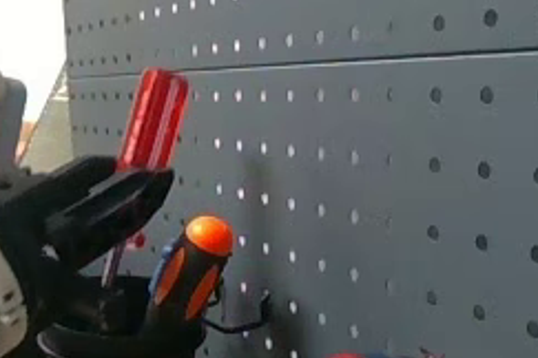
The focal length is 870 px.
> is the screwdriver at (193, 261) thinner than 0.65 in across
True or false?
False
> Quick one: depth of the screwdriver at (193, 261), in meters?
0.377
